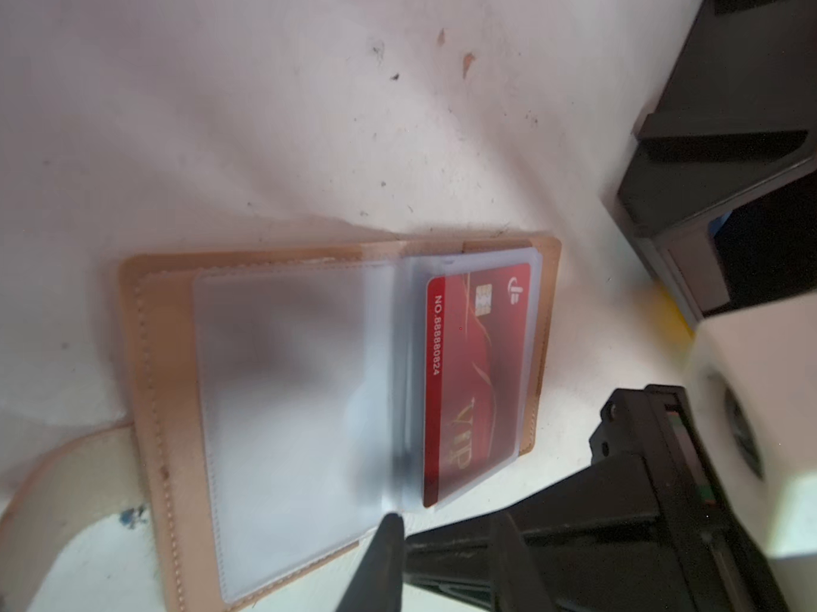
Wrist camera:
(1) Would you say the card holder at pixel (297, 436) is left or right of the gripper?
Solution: Left
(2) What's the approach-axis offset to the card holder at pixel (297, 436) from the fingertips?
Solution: Around 3.8cm
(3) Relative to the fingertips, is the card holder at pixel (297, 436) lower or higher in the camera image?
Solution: Higher
